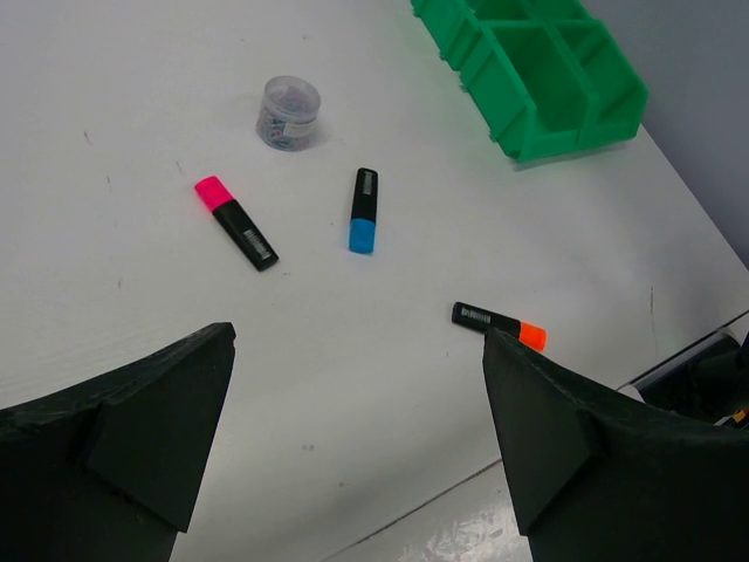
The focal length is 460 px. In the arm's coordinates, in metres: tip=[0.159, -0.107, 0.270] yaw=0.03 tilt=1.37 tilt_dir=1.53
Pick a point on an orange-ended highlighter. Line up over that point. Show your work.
Orange-ended highlighter: pixel (469, 316)
Where the gripper would land: (261, 446)
Gap right in the picture ≈ 0.193 m
Gap up in the picture ≈ 0.136 m
Picture right, in the arm's axes = (cos(yaw), sin(yaw)) = (cos(0.03), sin(0.03)) = (1.000, 0.030)
Picture up, in the arm's axes = (-sin(yaw), cos(yaw)) = (-0.030, 1.000)
Move = gap right × picture right + gap up × picture up = 0.193 × (1.000, 0.030) + 0.136 × (-0.030, 1.000) = (0.189, 0.142) m
New position = tip + move = (0.159, -0.107) + (0.189, 0.142) = (0.348, 0.035) m
Distance to move = √(0.189² + 0.142²) = 0.236 m
Lined up to begin with (within 0.02 m)? 0.236 ≥ 0.02, so no
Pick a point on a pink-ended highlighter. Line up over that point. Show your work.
Pink-ended highlighter: pixel (227, 211)
Where the gripper would land: (261, 446)
Gap right in the picture ≈ -0.058 m
Gap up in the picture ≈ 0.204 m
Picture right, in the arm's axes = (cos(yaw), sin(yaw)) = (cos(0.03), sin(0.03)) = (1.000, 0.030)
Picture up, in the arm's axes = (-sin(yaw), cos(yaw)) = (-0.030, 1.000)
Move = gap right × picture right + gap up × picture up = -0.058 × (1.000, 0.030) + 0.204 × (-0.030, 1.000) = (-0.064, 0.202) m
New position = tip + move = (0.159, -0.107) + (-0.064, 0.202) = (0.095, 0.095) m
Distance to move = √((-0.064)² + 0.202²) = 0.212 m
Lined up to begin with (within 0.02 m)? 0.212 ≥ 0.02, so no
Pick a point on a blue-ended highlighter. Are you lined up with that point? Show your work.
Blue-ended highlighter: pixel (365, 192)
Where the gripper would land: (261, 446)
Gap right in the picture ≈ 0.077 m
Gap up in the picture ≈ 0.262 m
Picture right, in the arm's axes = (cos(yaw), sin(yaw)) = (cos(0.03), sin(0.03)) = (1.000, 0.030)
Picture up, in the arm's axes = (-sin(yaw), cos(yaw)) = (-0.030, 1.000)
Move = gap right × picture right + gap up × picture up = 0.077 × (1.000, 0.030) + 0.262 × (-0.030, 1.000) = (0.069, 0.264) m
New position = tip + move = (0.159, -0.107) + (0.069, 0.264) = (0.228, 0.157) m
Distance to move = √(0.069² + 0.264²) = 0.273 m
Lined up (within 0.02 m)? 0.273 ≥ 0.02, so no
